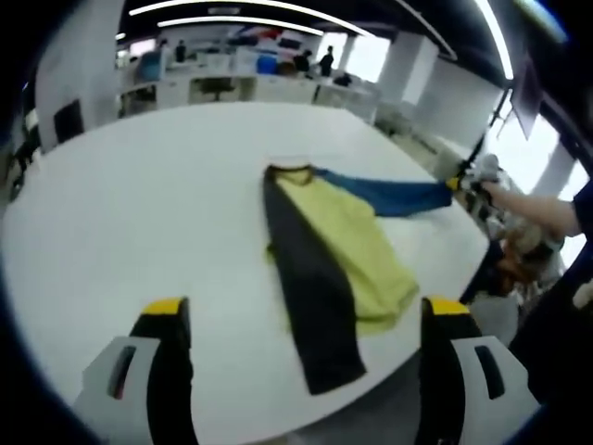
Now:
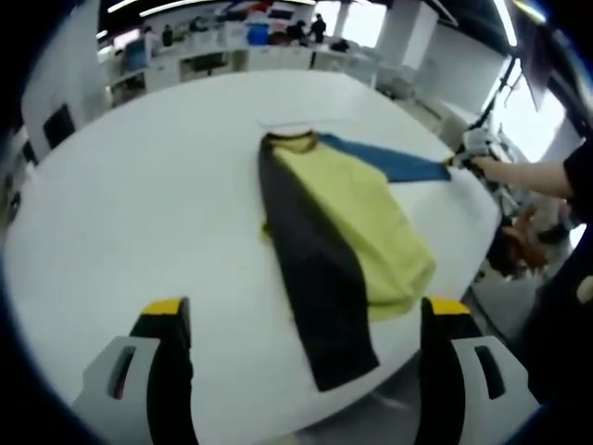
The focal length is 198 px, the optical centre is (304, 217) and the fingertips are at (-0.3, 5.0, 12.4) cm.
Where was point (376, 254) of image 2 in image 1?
[364, 276]
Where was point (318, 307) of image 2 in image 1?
[313, 319]
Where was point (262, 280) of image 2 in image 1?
[264, 295]
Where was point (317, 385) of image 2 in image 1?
[309, 389]
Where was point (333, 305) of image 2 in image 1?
[326, 318]
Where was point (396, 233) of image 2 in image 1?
[382, 259]
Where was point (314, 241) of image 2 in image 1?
[311, 263]
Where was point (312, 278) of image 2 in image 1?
[309, 294]
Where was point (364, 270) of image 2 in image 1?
[354, 289]
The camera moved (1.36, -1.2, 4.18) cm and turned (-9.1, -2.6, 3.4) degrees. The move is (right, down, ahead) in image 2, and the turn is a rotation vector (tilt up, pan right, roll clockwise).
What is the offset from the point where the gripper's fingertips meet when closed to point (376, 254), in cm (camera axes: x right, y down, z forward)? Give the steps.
In image 1: (364, 276)
Lens distortion: too large to triangulate
Depth ≈ 27.8 cm
Right of the camera ≈ 10.9 cm
Down from the camera ≈ 5.5 cm
From the fingertips = (right, down, depth) − fingertips = (10.9, 5.5, 27.8) − (-0.3, 5.0, 12.4) = (11.2, 0.5, 15.4) cm
Between the fingers? no
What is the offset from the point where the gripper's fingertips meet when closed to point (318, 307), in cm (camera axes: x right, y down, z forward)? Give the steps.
In image 1: (313, 319)
Lens distortion: too large to triangulate
Depth ≈ 22.9 cm
Right of the camera ≈ 1.8 cm
Down from the camera ≈ 11.3 cm
From the fingertips = (right, down, depth) − fingertips = (1.8, 11.3, 22.9) − (-0.3, 5.0, 12.4) = (2.1, 6.3, 10.5) cm
Between the fingers? no
